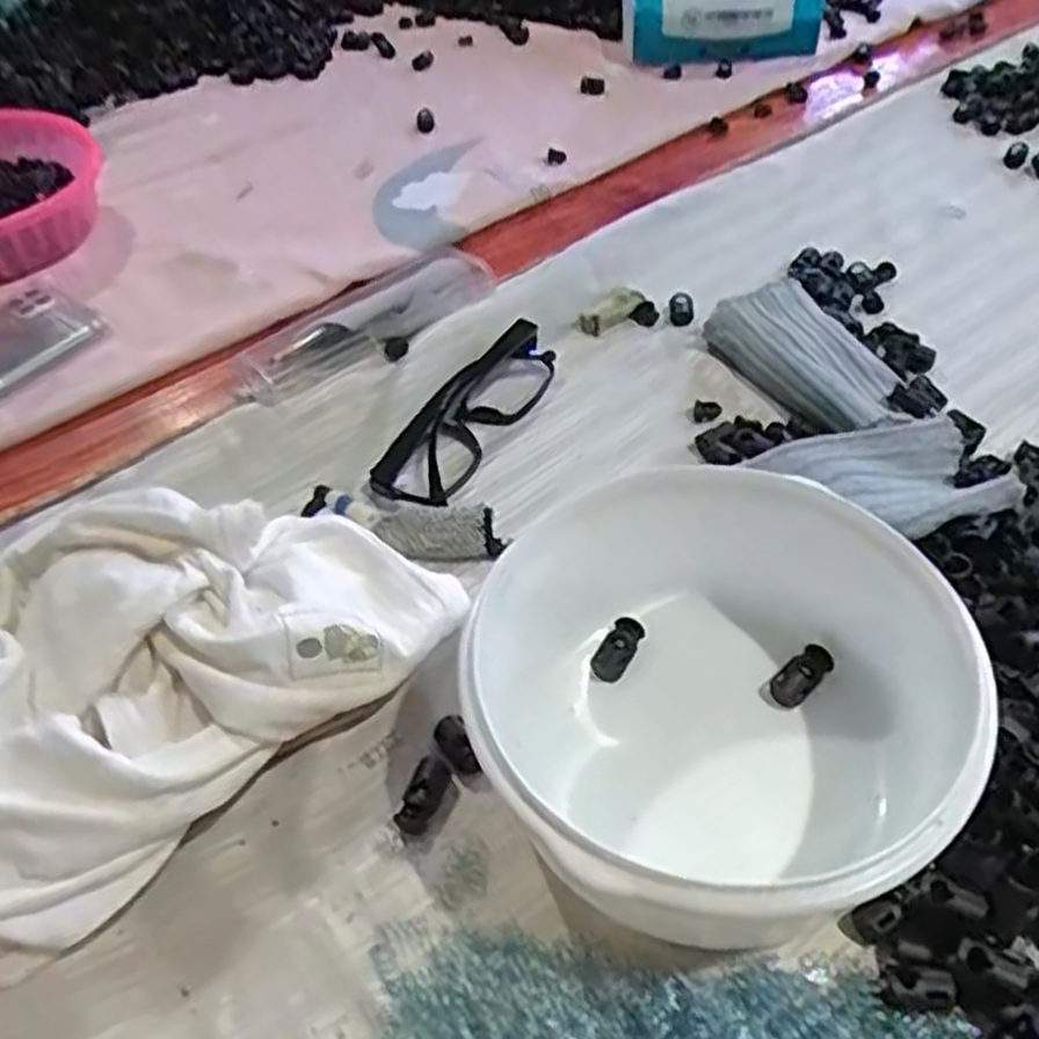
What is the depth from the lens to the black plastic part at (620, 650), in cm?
37.7
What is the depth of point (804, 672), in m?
0.36
